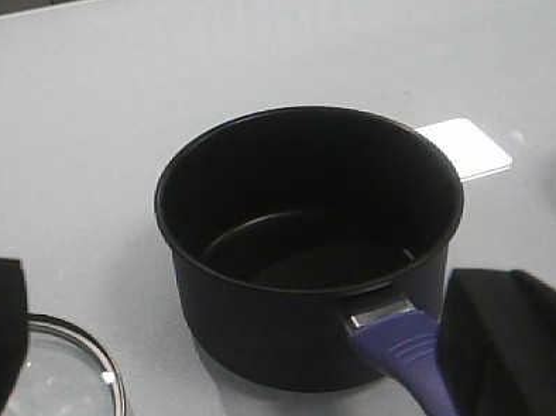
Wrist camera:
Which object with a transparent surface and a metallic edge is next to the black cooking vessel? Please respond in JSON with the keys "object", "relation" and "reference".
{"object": "glass lid", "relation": "next to", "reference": "black pot"}
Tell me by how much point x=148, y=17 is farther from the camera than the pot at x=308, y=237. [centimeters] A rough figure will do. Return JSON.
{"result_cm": 32}
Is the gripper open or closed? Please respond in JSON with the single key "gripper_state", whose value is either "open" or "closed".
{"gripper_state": "open"}
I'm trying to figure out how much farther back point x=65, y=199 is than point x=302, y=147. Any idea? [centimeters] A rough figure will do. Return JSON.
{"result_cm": 7}
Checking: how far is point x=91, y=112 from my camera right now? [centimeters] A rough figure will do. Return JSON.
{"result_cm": 64}
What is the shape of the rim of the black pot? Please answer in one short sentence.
The rim of the black pot is circular.
